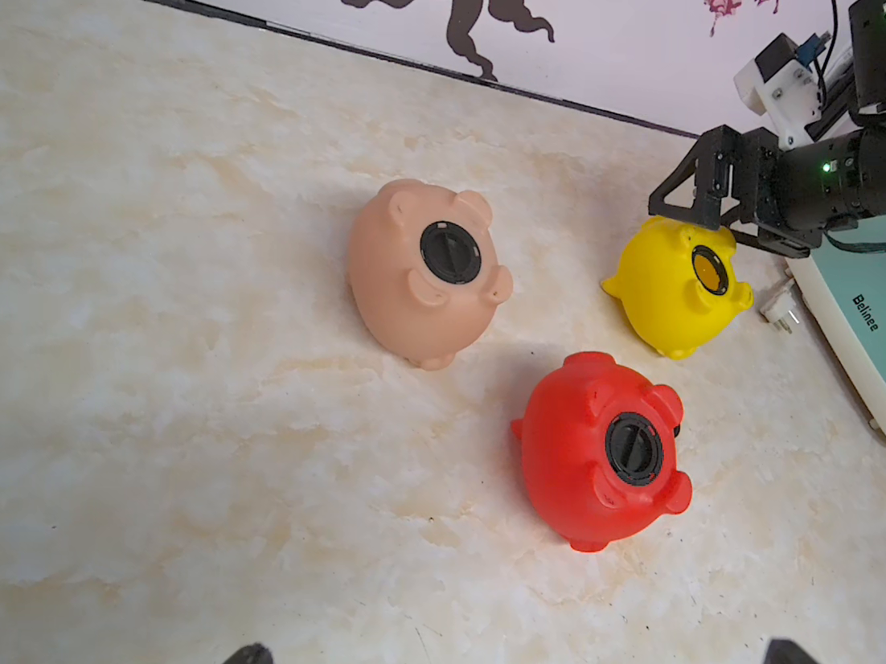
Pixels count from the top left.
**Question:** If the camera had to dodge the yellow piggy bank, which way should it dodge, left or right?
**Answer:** Left.

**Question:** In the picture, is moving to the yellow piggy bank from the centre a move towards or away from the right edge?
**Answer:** Towards.

